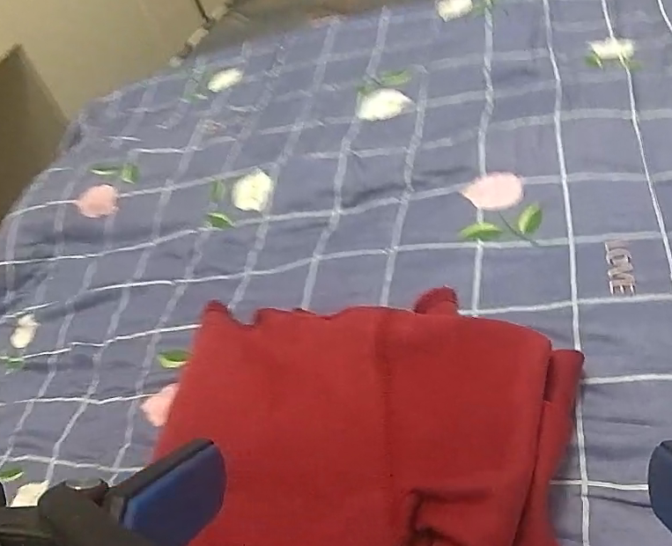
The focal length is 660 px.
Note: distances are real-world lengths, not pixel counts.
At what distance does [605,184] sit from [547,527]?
307 millimetres

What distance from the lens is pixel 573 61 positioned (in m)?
0.609

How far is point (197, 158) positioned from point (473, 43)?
335mm

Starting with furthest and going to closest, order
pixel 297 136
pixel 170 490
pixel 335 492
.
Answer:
pixel 297 136 > pixel 335 492 > pixel 170 490

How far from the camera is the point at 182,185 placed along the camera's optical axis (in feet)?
2.327

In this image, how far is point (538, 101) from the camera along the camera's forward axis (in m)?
0.582

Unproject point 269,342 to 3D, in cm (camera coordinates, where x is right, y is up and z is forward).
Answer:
(-4.5, -4.6, 44.5)

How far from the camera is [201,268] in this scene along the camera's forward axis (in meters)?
0.619

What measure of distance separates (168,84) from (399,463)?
740 mm

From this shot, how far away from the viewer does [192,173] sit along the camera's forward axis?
0.716 m

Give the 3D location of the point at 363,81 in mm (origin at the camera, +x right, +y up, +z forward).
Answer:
(27, 216, 722)

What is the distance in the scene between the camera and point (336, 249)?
560 mm

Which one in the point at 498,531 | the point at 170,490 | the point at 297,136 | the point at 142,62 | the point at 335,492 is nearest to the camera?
the point at 170,490

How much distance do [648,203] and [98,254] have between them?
55.9cm

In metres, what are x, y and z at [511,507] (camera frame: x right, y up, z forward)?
(0.076, -0.105, 0.274)

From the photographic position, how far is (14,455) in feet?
1.742

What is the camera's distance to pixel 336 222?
0.587 meters

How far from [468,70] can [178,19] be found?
1.514 m

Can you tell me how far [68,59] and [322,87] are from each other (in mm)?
1031

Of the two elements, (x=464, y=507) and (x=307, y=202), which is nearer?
(x=464, y=507)

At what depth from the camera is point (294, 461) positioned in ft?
1.145

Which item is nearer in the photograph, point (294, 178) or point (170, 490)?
point (170, 490)
